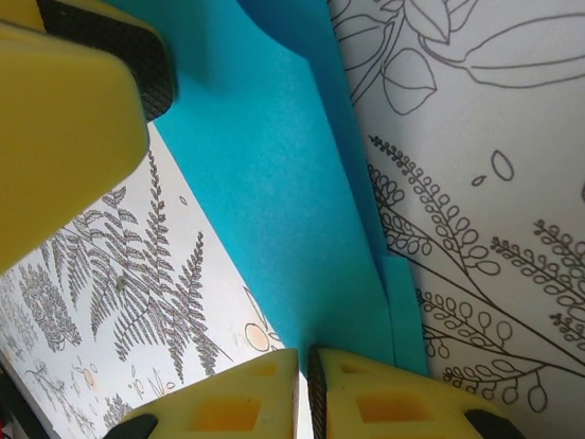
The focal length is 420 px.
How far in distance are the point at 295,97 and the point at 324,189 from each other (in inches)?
0.67

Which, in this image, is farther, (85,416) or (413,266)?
(85,416)

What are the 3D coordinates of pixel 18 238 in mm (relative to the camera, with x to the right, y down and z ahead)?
(-32, 2, 49)

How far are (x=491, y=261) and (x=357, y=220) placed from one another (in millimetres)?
23

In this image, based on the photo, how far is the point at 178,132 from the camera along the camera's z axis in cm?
9.3

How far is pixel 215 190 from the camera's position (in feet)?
0.308

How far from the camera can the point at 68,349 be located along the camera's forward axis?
8.56 inches

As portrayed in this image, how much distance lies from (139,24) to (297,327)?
6.9 centimetres

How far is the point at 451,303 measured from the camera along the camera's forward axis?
6.9 cm

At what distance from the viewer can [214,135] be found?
3.38 inches

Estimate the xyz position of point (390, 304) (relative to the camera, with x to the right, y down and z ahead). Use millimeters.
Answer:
(18, 15, 75)

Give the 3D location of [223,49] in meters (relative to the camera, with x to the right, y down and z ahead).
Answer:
(-0.013, -0.031, 0.075)

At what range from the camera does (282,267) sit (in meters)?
0.089

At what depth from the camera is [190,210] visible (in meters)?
0.111

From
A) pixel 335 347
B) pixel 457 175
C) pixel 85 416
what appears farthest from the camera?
pixel 85 416

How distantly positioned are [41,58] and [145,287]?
10.6 centimetres

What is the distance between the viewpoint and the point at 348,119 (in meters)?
0.070

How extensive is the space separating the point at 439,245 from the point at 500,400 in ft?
0.092

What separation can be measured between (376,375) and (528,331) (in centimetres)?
2.7

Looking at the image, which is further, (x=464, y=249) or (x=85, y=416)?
(x=85, y=416)

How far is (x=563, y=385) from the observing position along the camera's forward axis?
0.199 feet

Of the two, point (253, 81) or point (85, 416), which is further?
point (85, 416)

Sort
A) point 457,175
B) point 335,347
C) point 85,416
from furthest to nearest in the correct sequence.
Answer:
1. point 85,416
2. point 335,347
3. point 457,175
